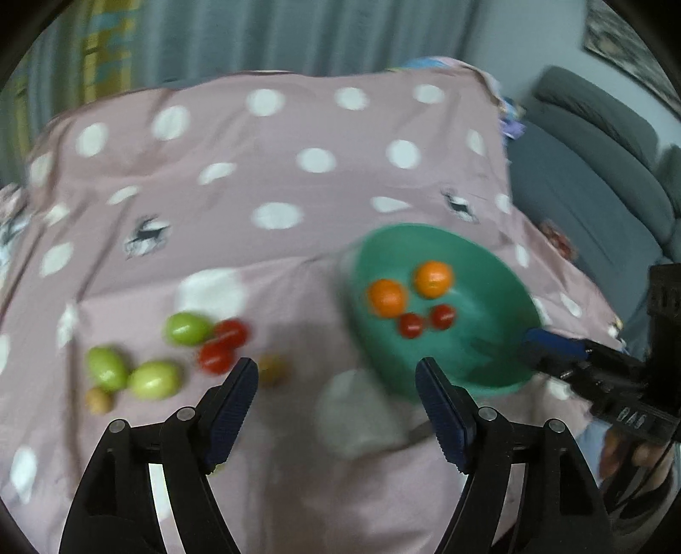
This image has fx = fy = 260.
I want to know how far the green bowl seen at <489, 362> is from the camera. 10 inches
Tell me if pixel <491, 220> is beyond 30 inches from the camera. no
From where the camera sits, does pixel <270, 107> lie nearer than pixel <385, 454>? no
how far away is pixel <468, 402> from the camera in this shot 3 inches
